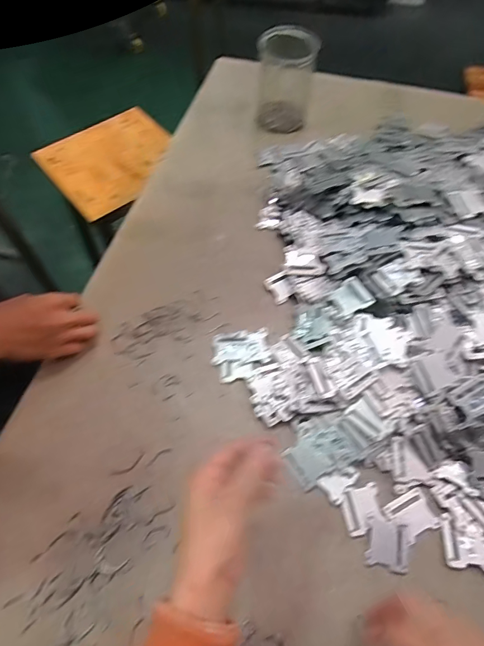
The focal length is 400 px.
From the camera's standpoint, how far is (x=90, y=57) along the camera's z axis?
2.33 m

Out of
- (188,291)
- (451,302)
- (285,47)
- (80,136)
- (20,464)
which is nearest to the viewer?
(20,464)

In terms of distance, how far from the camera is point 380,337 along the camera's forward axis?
1.620 feet

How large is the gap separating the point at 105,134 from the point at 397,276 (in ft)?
2.86

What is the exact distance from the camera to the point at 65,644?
381 mm

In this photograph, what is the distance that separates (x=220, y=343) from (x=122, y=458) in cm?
18.5

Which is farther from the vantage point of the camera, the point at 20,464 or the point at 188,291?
the point at 188,291

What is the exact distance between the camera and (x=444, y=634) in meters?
0.29

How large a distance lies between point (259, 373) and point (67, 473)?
0.25m

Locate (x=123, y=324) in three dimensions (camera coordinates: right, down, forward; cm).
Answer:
(-16.3, 0.2, 55.3)

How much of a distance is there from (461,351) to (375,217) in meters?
0.22

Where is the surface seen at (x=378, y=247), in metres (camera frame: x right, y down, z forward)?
(0.190, -0.104, 0.557)

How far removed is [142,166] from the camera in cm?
97.4

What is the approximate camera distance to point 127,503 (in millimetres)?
445

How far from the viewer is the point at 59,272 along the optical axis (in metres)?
1.44

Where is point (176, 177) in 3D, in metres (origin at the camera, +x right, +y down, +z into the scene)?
(-0.115, -0.256, 0.705)

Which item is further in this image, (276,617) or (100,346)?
(100,346)

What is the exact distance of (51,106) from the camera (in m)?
2.17

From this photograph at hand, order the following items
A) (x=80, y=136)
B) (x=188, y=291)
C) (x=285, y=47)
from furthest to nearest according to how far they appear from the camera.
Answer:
(x=80, y=136) > (x=285, y=47) > (x=188, y=291)

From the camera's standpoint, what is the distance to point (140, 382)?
0.52 meters

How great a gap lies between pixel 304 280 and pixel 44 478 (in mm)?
411

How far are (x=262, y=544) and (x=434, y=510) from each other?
7.66 inches

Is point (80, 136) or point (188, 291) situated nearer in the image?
point (188, 291)
